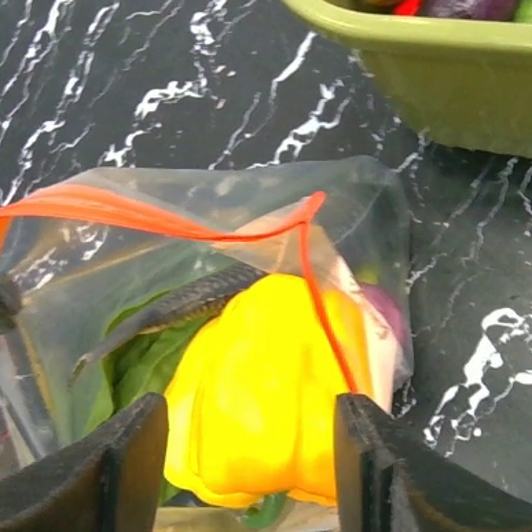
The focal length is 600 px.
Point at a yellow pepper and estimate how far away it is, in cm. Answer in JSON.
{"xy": [259, 381], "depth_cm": 19.5}
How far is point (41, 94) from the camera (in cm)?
52.7
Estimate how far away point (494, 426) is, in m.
0.346
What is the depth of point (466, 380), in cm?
35.5
